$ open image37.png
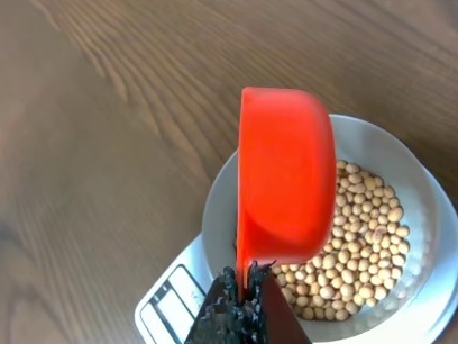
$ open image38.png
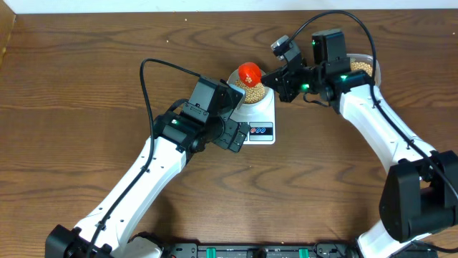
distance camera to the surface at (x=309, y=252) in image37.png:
11 centimetres.
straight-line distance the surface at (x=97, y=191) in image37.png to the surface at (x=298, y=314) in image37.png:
25 centimetres.
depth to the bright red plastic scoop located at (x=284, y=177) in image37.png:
11 centimetres.
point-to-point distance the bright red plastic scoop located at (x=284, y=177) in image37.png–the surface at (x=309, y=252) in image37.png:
2 centimetres.
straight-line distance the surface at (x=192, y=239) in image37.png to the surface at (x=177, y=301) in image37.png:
5 centimetres.
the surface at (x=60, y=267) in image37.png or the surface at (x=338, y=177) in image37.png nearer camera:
The surface at (x=338, y=177) in image37.png.
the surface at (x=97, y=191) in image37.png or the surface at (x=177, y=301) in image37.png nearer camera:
The surface at (x=177, y=301) in image37.png.
